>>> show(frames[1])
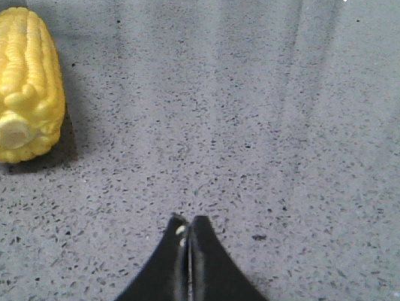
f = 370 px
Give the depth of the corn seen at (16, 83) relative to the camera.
It's about 17 centimeters away.

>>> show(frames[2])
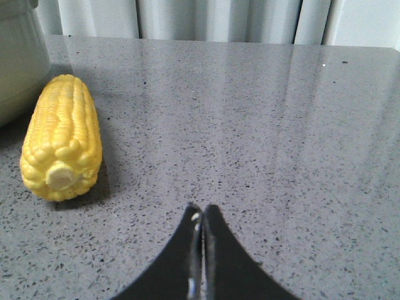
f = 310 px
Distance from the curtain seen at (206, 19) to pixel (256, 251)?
Best guess: 50 centimeters.

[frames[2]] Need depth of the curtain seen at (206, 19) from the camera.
Around 58 centimeters.

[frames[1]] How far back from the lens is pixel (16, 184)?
About 19 centimeters from the camera.

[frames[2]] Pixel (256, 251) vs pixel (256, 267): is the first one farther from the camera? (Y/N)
Y

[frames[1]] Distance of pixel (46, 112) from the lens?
Its depth is about 18 centimeters.

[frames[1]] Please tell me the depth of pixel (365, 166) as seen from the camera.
It's about 21 centimeters away.

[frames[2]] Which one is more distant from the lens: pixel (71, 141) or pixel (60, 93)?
I'd go with pixel (60, 93).

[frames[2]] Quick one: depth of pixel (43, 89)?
About 29 centimeters from the camera.

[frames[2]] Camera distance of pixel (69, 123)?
Somewhere near 20 centimeters.

